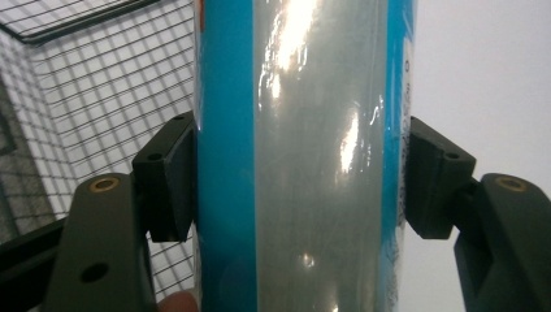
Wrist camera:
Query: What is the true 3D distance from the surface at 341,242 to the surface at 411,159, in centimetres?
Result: 3.8cm
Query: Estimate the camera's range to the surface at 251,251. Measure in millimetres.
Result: 73mm
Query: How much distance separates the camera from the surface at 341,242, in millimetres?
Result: 71mm
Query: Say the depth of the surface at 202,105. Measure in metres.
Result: 0.078m
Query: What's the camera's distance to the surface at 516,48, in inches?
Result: 10.2in
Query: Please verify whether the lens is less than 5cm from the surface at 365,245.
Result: No
